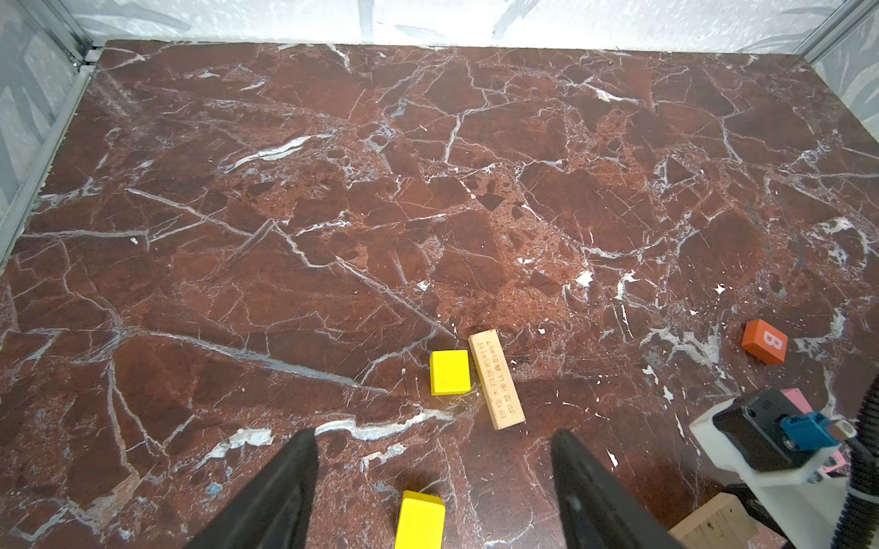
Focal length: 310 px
Along the camera's left-right direction, which way would the yellow cube @ (x=418, y=517) have to move to get closer to the orange-red cube @ (x=765, y=341): left or right?
a: right
b: left
a
Suppose the yellow cube @ (x=418, y=517) were placed in the orange-red cube @ (x=765, y=341)'s spot. Would it appear larger in the camera image than it does now?
a: no
b: yes
a
If you swept your eyes down from the top edge of the picture, which of the orange-red cube @ (x=765, y=341) or the yellow cube @ (x=418, y=517) would you come to first?
a: the yellow cube
b: the orange-red cube
b
Measuring x from the photo's centre, increasing to the right, is the orange-red cube @ (x=765, y=341)'s horizontal error negative or positive?
a: positive
b: negative
a
When a scanner sweeps this picture from top to bottom, does it reach the yellow cube @ (x=418, y=517) later than the orange-red cube @ (x=765, y=341)?
a: yes
b: no
a
If the two were slid sideways, each keeping its distance from the camera, until they overlapped in the picture, which of the orange-red cube @ (x=765, y=341) or the yellow cube @ (x=418, y=517) would be on top?
a: the orange-red cube
b: the yellow cube
b
